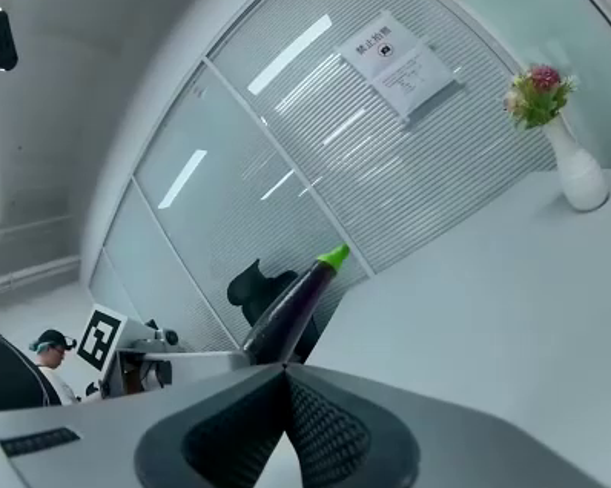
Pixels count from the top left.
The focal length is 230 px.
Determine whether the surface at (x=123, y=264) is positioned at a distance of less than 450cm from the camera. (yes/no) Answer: yes
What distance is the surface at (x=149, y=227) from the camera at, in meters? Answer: roughly 1.739m
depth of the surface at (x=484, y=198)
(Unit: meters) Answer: roughly 0.901m
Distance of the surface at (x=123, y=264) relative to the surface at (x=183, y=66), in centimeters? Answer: roughly 195.7cm
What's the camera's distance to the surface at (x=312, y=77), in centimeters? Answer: roughly 106.4cm
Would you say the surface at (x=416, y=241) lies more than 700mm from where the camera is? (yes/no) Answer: yes
